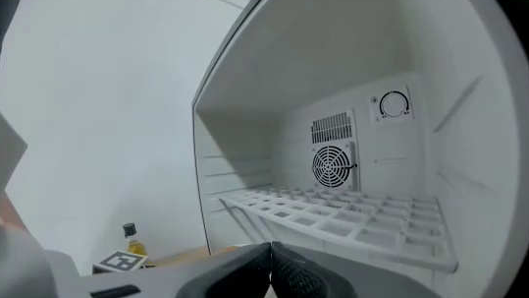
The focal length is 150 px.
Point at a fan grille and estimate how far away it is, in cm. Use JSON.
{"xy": [333, 167], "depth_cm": 25.8}
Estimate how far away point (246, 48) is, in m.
0.131
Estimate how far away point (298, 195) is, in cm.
24.9
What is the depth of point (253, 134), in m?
0.347
